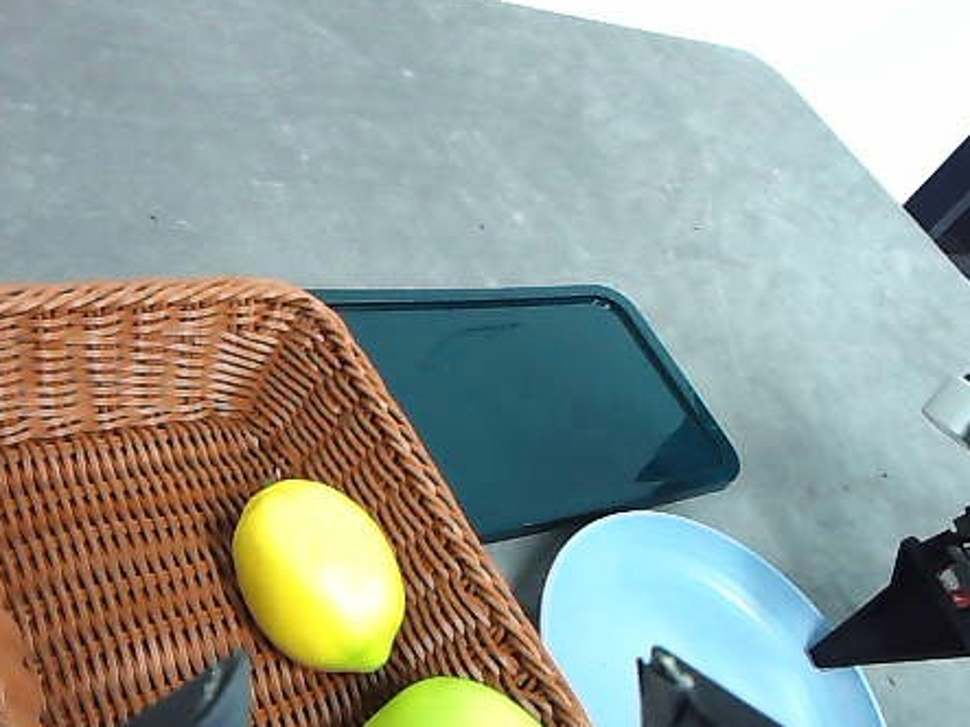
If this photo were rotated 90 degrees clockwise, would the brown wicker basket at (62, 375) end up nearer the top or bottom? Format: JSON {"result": "top"}
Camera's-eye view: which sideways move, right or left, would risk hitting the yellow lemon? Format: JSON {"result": "left"}
